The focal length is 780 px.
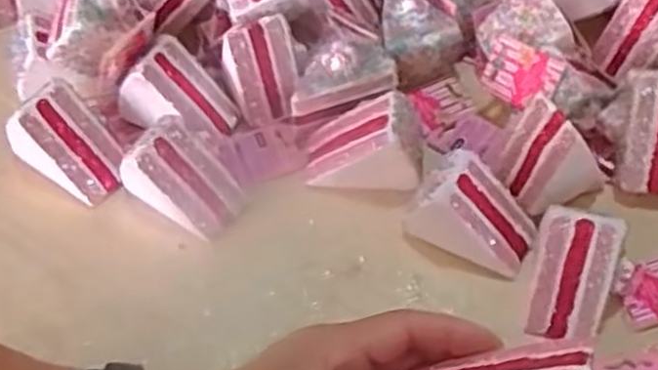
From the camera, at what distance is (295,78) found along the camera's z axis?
634mm

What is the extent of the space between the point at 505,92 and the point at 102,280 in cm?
34.9

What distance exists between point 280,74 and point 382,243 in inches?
6.31

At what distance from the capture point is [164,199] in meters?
0.596

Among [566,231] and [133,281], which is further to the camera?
[133,281]

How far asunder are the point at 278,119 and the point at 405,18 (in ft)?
0.442

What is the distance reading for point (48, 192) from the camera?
0.630 meters

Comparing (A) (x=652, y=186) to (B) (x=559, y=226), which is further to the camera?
(A) (x=652, y=186)

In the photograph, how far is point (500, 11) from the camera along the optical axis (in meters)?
0.646

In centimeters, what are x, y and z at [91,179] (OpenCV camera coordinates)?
(-18.8, -0.5, 62.2)

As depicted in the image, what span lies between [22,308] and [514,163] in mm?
385

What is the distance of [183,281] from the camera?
584 millimetres

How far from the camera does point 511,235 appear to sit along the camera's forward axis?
57.2cm

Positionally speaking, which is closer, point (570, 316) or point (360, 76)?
point (570, 316)

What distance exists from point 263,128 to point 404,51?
133mm

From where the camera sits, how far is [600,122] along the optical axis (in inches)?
24.25

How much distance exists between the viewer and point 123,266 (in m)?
0.598

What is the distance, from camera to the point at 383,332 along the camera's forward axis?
1.077ft

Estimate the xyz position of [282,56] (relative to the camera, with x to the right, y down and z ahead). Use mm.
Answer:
(-37, -102, 622)

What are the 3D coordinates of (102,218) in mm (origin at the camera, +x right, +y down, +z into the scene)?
(-178, 26, 620)

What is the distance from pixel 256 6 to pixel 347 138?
0.128m
